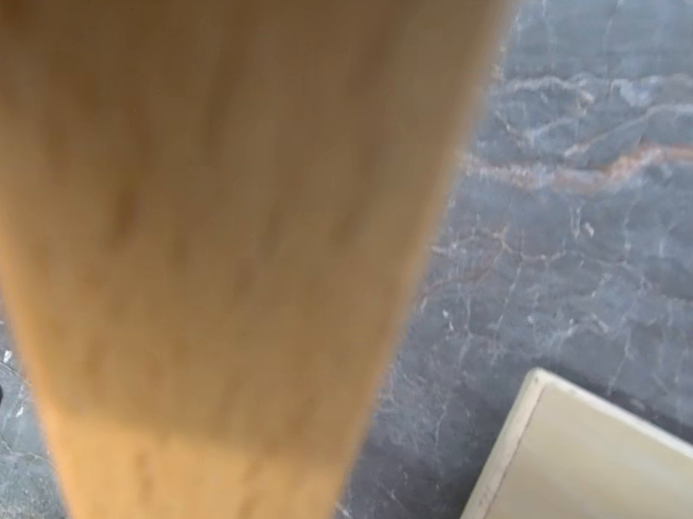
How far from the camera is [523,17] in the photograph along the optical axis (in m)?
0.253

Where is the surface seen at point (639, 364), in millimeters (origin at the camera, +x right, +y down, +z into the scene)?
(93, 34, 196)

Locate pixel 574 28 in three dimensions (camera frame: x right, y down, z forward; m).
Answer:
(0.088, -0.088, 0.251)

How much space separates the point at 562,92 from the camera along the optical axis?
238 millimetres

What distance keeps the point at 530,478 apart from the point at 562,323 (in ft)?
0.178

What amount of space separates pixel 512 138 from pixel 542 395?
9.9 centimetres

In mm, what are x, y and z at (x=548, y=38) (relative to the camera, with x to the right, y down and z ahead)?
(78, -85, 248)

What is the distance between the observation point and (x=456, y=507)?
6.78 inches

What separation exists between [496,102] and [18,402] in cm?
23.2

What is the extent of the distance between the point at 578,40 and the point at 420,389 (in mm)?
156

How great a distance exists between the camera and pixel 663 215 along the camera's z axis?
0.218 m

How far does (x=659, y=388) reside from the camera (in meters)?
0.193

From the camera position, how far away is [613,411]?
181 mm

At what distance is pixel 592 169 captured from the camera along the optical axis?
0.737 ft

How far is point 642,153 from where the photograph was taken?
228mm

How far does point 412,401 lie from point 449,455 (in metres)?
0.020

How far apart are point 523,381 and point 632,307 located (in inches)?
1.75

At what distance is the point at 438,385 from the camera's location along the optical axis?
187 mm
